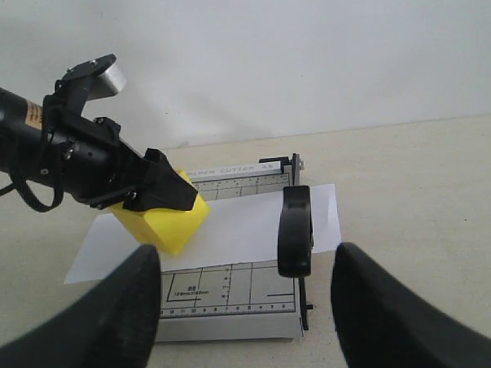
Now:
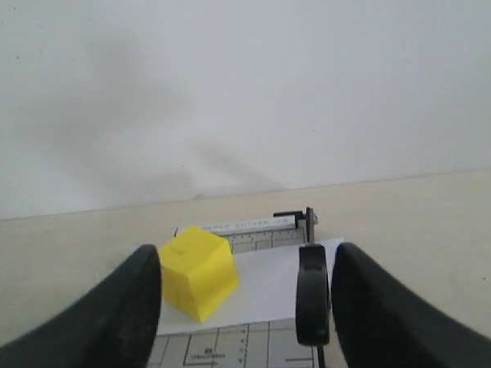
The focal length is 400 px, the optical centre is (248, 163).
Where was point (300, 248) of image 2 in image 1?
[284, 188]
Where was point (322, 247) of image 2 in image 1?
[307, 187]
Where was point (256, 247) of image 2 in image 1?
[241, 192]
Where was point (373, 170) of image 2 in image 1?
[361, 117]
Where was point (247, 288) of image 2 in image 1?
[232, 230]
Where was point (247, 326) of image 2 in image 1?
[231, 265]
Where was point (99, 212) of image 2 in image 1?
hidden
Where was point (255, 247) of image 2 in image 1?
[240, 192]
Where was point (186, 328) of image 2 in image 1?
[168, 267]
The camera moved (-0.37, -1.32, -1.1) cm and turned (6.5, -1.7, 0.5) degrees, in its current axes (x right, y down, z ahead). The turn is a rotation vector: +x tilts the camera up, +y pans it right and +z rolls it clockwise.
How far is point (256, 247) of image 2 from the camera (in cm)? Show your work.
In image 1: (241, 192)
Lens distortion: small
Without the rotation = (241, 192) rotated by (-6.5, 1.7, -0.5) degrees = (253, 238)
Shift in y = 238 - 247 = -9 px, too small to triangulate
Estimated depth ~ 49.8 cm
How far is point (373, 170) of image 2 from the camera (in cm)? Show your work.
In image 1: (361, 117)
Lens distortion: small
Without the rotation = (361, 117) rotated by (-6.5, 1.7, -0.5) degrees = (373, 161)
Shift in y = 161 - 170 = -9 px, too small to triangulate
Estimated depth ~ 63.8 cm
